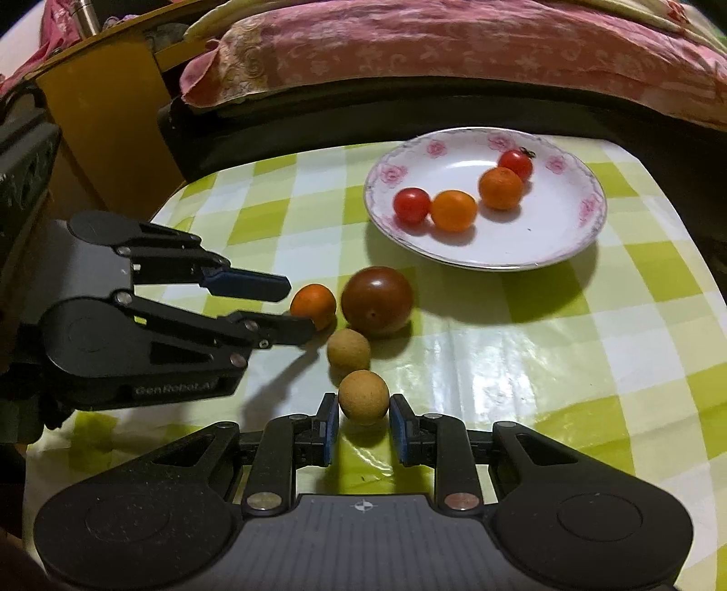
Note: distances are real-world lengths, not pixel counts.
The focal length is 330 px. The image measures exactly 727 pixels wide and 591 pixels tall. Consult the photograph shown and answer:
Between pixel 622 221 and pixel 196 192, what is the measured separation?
462 millimetres

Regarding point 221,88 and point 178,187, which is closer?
point 221,88

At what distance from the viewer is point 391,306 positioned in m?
0.181

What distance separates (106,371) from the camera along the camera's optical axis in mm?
88

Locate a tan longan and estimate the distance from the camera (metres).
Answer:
[348,349], 0.184 metres

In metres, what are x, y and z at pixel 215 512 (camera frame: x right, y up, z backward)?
(-0.027, -0.035, -0.049)

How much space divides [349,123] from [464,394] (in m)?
0.307

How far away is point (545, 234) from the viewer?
0.212 metres

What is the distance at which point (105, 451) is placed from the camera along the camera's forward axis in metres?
0.186

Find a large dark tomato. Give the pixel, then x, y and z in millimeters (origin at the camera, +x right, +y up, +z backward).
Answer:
(376,300), at (6, 11, -181)

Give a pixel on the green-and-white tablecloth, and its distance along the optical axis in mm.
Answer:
[568,354], 169 mm

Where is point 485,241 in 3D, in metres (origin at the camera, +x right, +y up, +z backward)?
(0.085, 0.056, -0.224)

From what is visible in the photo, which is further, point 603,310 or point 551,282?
point 551,282

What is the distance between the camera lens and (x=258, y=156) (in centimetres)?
36.8

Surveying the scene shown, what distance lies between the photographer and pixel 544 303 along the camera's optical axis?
19.2 cm

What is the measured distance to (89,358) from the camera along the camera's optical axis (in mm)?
87

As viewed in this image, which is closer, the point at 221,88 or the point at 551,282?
the point at 551,282

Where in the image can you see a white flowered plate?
(568, 236)

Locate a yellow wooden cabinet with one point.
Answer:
(105, 127)

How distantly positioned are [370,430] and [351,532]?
12.7 centimetres

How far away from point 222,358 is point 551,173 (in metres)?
0.280

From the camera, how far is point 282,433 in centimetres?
8.9
